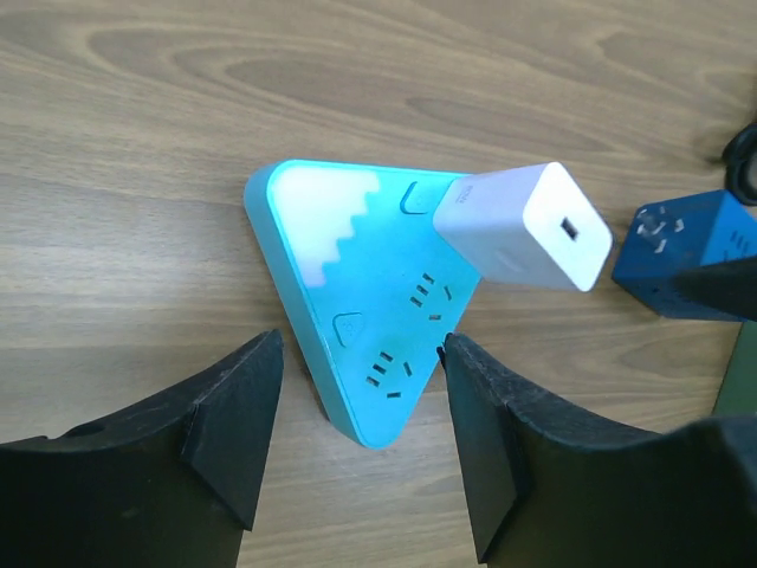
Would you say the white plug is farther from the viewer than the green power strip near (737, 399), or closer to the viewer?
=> Closer.
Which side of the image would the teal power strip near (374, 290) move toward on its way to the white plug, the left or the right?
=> Right.
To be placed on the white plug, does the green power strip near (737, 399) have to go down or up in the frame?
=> Up.
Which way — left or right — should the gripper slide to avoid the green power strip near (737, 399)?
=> Left.
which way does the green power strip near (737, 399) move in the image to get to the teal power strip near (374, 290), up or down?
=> Up.
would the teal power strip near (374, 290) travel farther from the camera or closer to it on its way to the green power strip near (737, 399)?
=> Farther.
